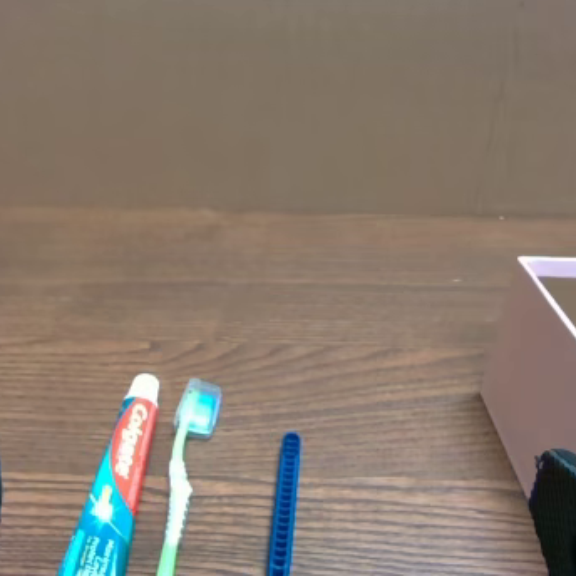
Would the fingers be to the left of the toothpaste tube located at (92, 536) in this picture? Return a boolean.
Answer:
false
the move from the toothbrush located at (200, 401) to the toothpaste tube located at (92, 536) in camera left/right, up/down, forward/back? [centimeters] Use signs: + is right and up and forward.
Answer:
(-3.9, -4.5, -8.3)
